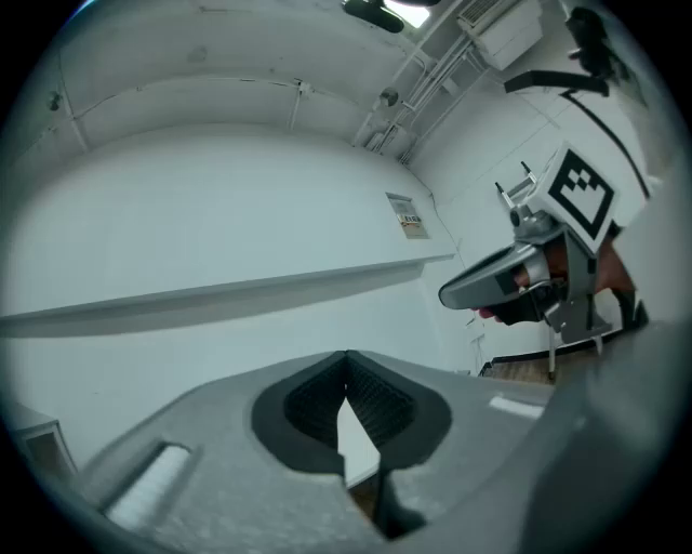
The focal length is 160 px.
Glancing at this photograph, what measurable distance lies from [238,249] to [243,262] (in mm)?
79

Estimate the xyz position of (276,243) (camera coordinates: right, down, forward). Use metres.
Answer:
(-0.376, -0.174, 0.826)

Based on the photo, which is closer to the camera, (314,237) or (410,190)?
(314,237)

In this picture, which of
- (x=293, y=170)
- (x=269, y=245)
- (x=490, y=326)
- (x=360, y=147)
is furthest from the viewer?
(x=360, y=147)

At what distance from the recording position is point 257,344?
75.6 cm

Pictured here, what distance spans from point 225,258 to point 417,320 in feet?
4.507

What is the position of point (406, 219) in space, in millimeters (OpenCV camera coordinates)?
(567, -546, 1457)

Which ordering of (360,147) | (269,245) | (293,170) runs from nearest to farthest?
(269,245)
(293,170)
(360,147)

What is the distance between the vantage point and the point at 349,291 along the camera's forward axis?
1083 millimetres

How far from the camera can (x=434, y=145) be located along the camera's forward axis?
1622 mm

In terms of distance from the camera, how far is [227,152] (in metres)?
0.884

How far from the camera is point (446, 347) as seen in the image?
1256 mm

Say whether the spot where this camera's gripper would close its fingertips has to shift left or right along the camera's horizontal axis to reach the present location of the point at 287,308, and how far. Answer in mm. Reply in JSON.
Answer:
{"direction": "left", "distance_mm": 344}

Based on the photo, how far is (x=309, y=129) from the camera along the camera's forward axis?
134.5 cm

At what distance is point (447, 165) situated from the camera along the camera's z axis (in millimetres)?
1561

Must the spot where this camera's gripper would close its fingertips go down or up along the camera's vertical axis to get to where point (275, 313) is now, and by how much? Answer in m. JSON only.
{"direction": "down", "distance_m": 0.151}

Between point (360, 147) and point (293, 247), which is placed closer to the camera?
point (293, 247)

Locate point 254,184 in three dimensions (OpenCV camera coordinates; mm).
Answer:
(-592, -593, 890)

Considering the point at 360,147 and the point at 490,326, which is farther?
the point at 360,147

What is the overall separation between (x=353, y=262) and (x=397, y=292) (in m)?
0.497

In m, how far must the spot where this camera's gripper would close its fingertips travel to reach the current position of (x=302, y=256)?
0.809

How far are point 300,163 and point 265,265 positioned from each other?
91.3 cm

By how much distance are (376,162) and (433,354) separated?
6.647 feet

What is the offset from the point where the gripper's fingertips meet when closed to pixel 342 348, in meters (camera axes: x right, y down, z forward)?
(-0.034, 0.383, 0.819)

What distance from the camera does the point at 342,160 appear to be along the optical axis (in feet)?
4.466

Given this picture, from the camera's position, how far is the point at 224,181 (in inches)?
31.79

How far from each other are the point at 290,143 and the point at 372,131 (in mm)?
1014
